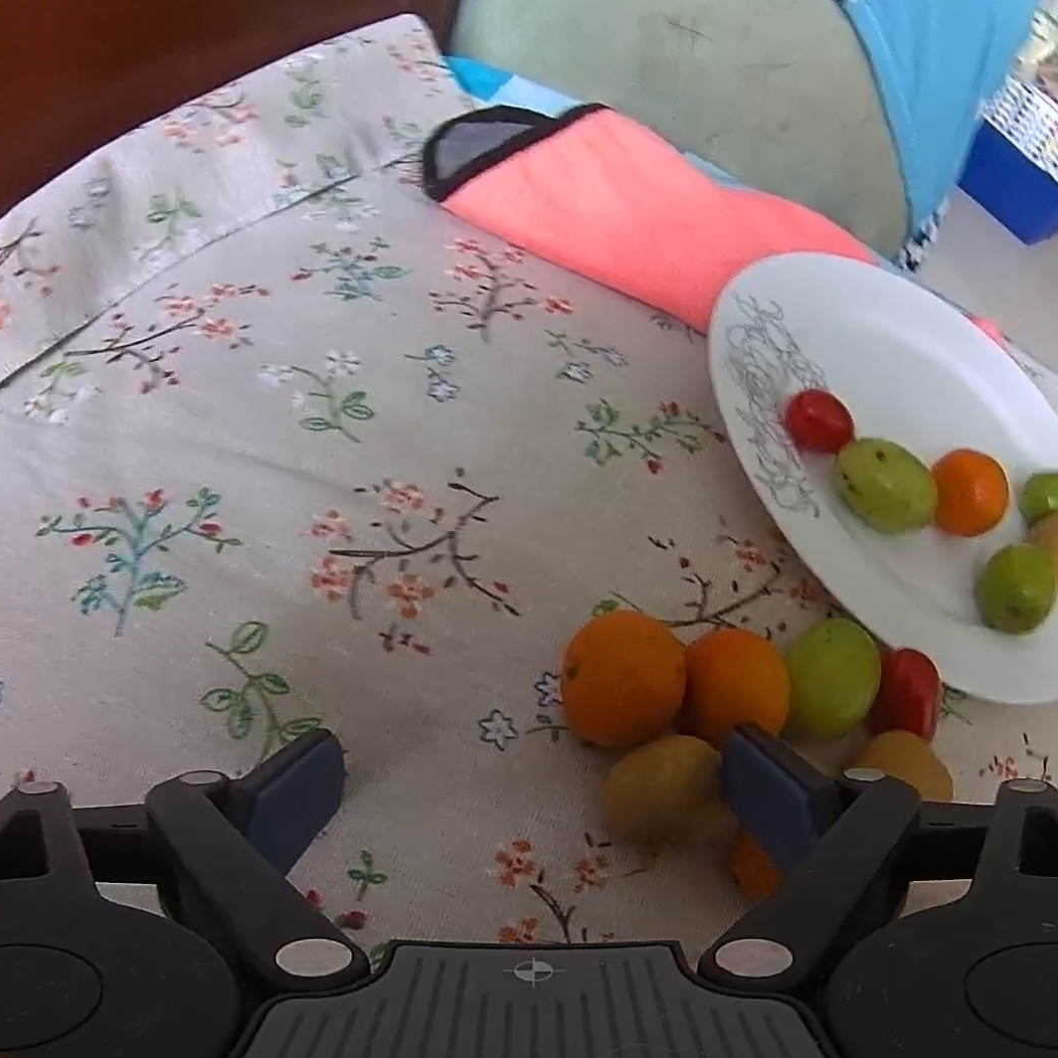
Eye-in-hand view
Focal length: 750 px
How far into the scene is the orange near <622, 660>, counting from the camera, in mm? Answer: 165mm
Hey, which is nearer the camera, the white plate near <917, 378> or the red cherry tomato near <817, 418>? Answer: the red cherry tomato
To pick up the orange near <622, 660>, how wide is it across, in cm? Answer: 3cm
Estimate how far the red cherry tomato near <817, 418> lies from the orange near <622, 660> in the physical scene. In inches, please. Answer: 5in
